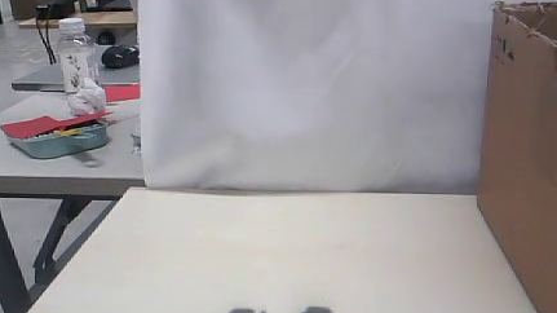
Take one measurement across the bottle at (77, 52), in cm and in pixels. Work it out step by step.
Actual size ≈ 12.4 cm
Edge pixels: (71, 18), (83, 81)
Size in the image = √((83 - 71)² + (81 - 18)²) = 64 px
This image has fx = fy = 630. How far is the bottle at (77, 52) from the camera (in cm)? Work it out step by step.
Distance from the camera = focal length × actual size / size in the image = 630 × 12.4 / 64 = 122.1 cm
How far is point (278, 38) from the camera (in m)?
0.67
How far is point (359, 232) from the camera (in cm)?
65.5
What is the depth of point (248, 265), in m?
0.61
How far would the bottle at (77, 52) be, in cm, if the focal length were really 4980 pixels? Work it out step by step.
Distance from the camera = focal length × actual size / size in the image = 4980 × 12.4 / 64 = 964.9 cm
